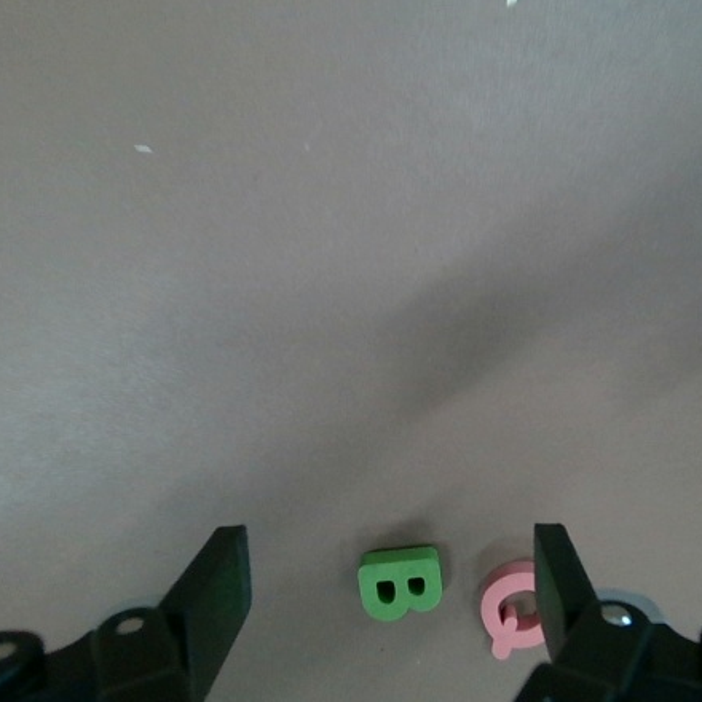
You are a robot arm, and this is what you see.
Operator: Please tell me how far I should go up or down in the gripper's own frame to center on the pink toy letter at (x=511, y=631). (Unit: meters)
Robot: Down: 0.070 meters
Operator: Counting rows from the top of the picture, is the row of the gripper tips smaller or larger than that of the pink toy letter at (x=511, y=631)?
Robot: Smaller
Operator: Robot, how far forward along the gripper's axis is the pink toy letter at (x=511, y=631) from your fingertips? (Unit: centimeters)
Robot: About 6.9 centimeters
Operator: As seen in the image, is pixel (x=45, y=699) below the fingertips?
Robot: Yes
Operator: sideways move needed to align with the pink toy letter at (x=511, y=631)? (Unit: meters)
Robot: Right: 0.043 meters
